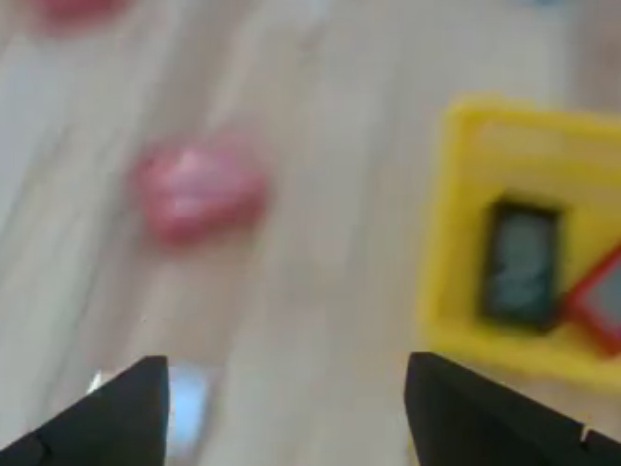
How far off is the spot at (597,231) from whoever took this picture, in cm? 31.1
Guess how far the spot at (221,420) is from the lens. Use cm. 27.2
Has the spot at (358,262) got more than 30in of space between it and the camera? no
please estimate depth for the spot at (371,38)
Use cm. 36.2
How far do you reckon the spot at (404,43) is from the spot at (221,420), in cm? 23.3
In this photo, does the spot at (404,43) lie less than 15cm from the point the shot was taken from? no
